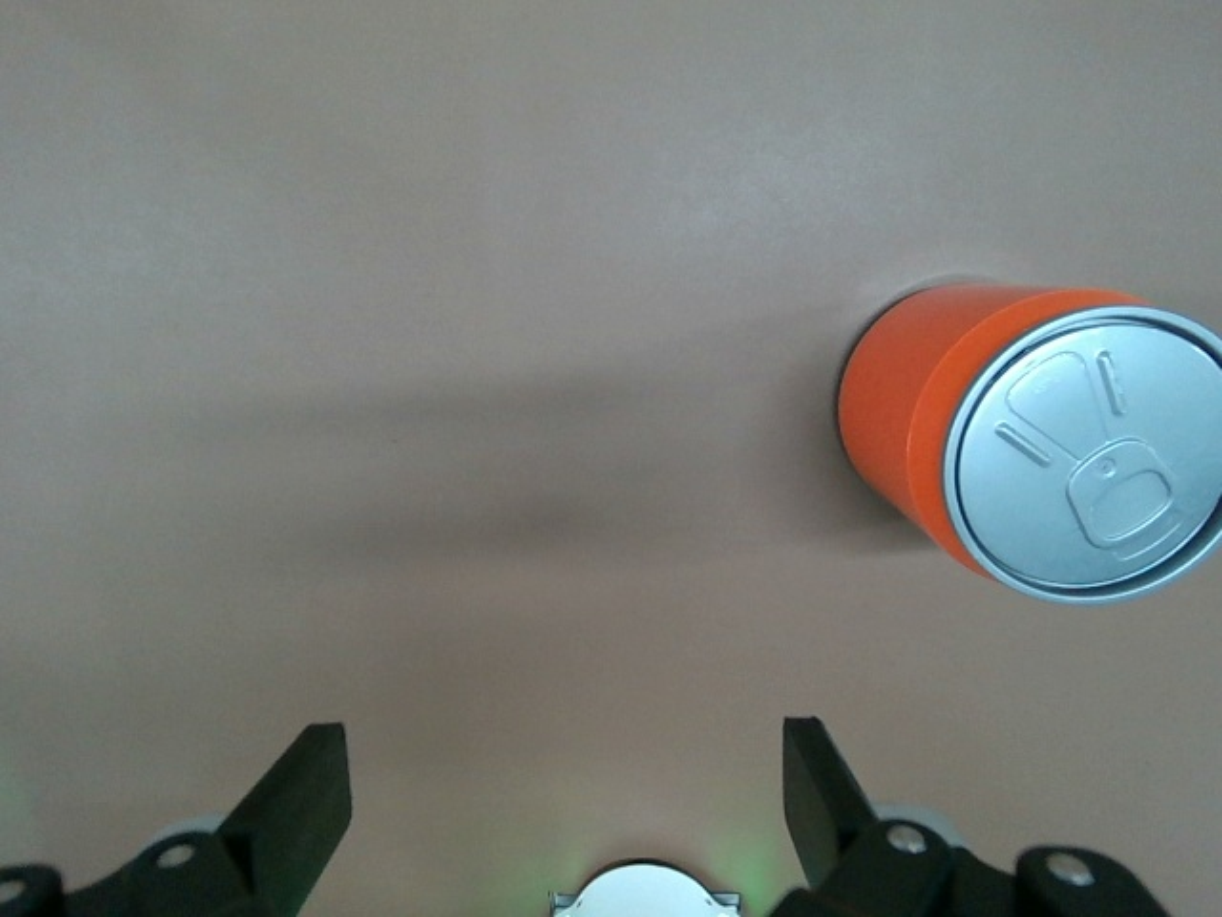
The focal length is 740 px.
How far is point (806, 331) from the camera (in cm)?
58.1
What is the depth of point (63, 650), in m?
0.694
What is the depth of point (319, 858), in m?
0.135
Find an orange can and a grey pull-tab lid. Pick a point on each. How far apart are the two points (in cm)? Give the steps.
Orange can: at (1024, 419), depth ≈ 39.1 cm
Grey pull-tab lid: at (1083, 449), depth ≈ 39.1 cm
Difference in the image plane ≈ 3.6 cm
Depth difference = 39.1 − 39.1 = 0.0 cm
Straight-line distance = √(difference in the image plane² + depth difference²) = √(3.6² + 0.0²) = 3.6 cm
